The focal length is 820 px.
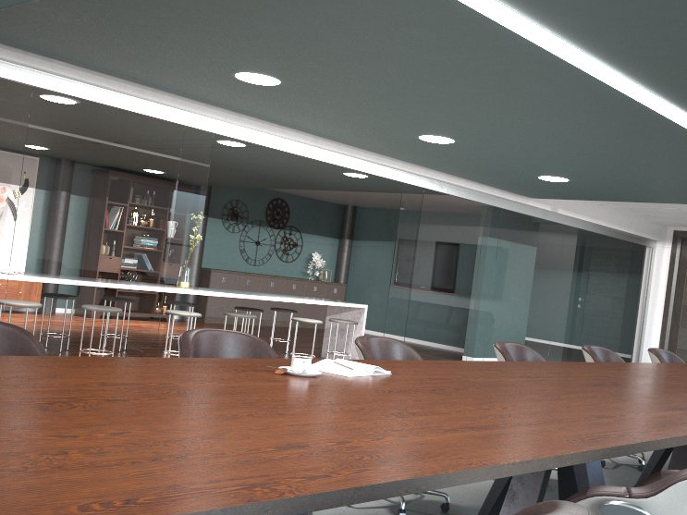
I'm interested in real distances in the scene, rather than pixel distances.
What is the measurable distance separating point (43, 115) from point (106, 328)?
1.34m

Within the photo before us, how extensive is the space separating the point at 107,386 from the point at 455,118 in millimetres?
3229

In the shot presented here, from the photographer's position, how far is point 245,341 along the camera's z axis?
3369 mm

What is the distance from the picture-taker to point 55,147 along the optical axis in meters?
4.84

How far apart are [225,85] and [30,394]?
3186mm

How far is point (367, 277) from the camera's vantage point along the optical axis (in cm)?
1453

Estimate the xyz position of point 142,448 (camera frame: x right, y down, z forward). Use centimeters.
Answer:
(-36, 34, 147)

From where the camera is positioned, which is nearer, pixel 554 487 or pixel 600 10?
pixel 600 10

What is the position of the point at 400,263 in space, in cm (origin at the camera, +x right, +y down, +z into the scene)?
(50, 6, 715)

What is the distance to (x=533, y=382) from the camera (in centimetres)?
336

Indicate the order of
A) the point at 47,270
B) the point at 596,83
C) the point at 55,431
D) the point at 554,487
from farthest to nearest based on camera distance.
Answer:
the point at 47,270 → the point at 554,487 → the point at 596,83 → the point at 55,431

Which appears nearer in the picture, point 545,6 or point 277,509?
point 277,509

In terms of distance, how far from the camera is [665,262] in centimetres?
1082

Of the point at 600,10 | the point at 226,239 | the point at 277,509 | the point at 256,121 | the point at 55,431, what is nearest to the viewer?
the point at 277,509

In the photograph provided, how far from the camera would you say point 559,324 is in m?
9.19

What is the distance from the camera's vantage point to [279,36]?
11.7ft

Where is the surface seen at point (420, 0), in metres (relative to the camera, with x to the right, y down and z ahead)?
(0.27, -0.89, 2.86)

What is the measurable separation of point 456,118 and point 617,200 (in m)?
3.34

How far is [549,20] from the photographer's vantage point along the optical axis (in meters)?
2.88

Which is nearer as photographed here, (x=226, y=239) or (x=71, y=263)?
(x=71, y=263)

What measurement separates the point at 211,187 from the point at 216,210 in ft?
1.67

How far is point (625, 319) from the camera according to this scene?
1037 centimetres

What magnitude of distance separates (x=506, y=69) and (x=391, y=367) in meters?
1.41
